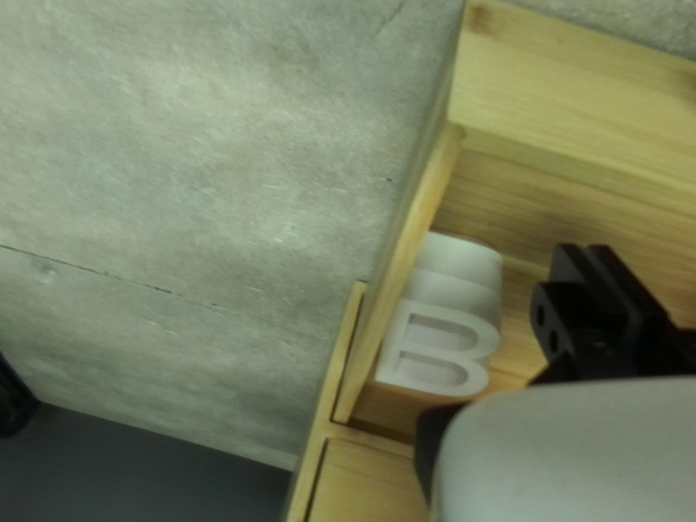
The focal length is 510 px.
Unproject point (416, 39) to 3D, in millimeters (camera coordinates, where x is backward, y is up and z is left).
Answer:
(-168, 72, -22)

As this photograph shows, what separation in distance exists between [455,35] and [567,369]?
0.321 ft

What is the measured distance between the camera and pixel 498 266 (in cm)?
21.2

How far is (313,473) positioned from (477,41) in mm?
169

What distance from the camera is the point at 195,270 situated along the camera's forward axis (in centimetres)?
30.6

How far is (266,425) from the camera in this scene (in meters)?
0.48

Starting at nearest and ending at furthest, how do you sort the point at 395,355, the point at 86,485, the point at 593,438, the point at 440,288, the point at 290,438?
the point at 593,438
the point at 440,288
the point at 395,355
the point at 290,438
the point at 86,485

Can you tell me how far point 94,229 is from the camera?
29.7 cm

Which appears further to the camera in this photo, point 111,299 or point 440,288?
point 111,299

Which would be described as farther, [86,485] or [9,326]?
[86,485]

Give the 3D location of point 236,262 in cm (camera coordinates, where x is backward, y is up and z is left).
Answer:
(-28.9, -0.1, 6.2)

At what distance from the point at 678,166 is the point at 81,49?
0.678 feet

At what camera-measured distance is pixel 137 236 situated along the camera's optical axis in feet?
0.96

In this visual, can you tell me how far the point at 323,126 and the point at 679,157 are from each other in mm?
127

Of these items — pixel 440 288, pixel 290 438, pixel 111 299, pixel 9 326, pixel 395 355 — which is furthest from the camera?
pixel 290 438

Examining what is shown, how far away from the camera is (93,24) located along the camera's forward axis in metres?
0.19

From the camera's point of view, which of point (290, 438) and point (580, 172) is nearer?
point (580, 172)

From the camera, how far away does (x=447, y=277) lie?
7.82 inches

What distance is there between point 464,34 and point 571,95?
3.2 cm

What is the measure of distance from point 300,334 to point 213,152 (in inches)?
5.68

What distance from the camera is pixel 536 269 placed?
0.22 metres

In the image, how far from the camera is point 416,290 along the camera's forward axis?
0.19 metres

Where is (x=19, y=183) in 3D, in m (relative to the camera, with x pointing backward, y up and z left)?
(-0.280, 0.041, 0.173)
